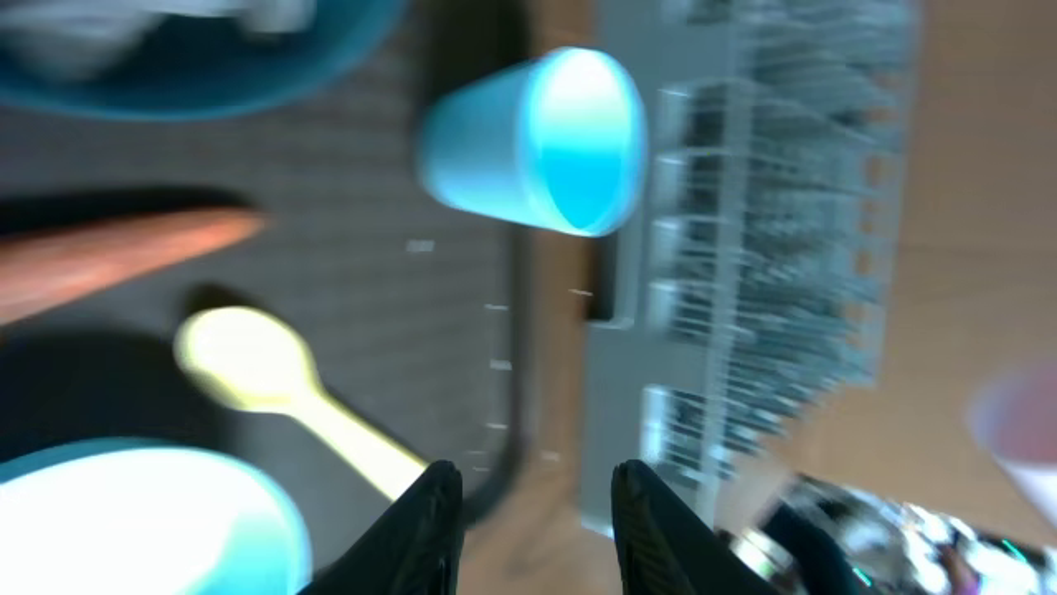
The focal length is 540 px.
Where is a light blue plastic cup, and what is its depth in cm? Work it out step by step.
Position in the image: (512, 182)
Edge pixels: (517, 222), (554, 50)
Apparent span = √((554 - 517)² + (222 - 50)²) = 176 px
Real span ≈ 7.1 cm
Distance from the camera = focal length · real span / apparent span = 540 · 7.1 / 176 = 21.8 cm
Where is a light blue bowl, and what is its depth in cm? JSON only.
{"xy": [200, 75], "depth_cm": 16.9}
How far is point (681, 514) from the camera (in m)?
0.073
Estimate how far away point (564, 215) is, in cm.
23.7
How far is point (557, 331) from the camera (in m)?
0.366
